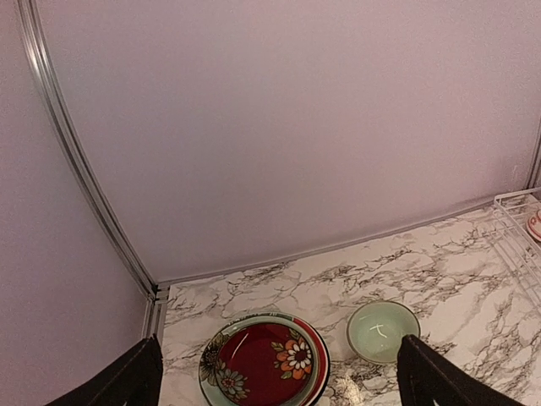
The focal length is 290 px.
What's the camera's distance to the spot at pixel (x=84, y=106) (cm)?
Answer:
About 42.9 cm from the camera.
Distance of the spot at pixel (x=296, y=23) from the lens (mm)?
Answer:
I'd say 414 mm.
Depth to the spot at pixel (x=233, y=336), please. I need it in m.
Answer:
About 0.458 m.
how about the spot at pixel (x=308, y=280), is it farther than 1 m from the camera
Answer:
no
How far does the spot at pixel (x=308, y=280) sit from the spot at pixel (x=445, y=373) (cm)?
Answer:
~54.8 cm
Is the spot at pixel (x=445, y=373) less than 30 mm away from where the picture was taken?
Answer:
no
